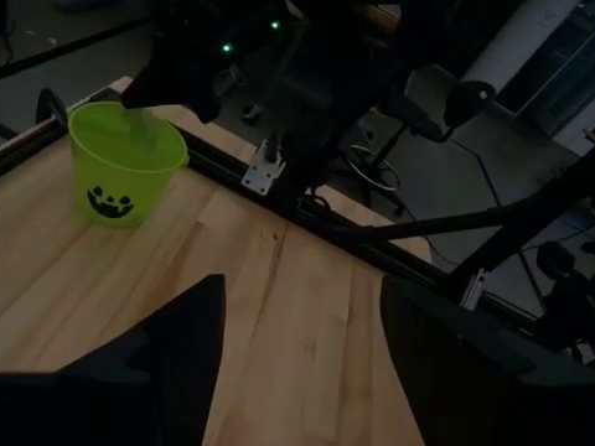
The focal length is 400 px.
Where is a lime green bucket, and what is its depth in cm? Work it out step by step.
Position in the image: (118, 167)
Edges: (73, 164), (186, 164)
Span in the image = 186 − 73 = 113 px
Actual span ≈ 13.6 cm
Depth = focal length × actual span ÷ span in the image = 400 × 13.6 ÷ 113 = 48.1 cm
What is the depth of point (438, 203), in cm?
306.8
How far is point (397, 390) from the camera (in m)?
0.58
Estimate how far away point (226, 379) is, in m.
0.47
